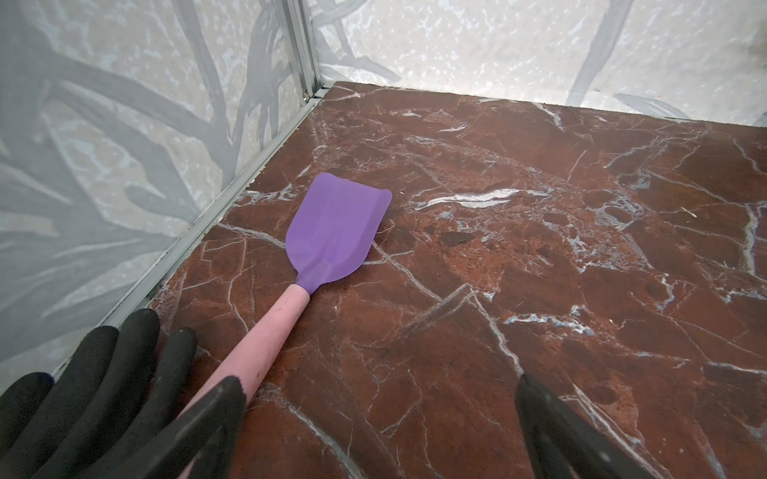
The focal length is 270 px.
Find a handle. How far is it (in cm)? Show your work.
Pixel: (249, 361)
Edge pixels: (236, 345), (268, 371)
Size in the image = sqrt((268 - 236)^2 + (371 - 345)^2) = 41 px
True size: about 2.2 cm
Depth = focal length * true size / size in the image = 270 * 2.2 / 41 = 14.5 cm
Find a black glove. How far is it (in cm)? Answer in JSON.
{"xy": [76, 430], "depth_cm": 12.9}
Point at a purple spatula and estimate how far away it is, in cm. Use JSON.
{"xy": [331, 232], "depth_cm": 20.9}
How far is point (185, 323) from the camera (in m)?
0.184
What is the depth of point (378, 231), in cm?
22.8
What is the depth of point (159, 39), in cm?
24.0
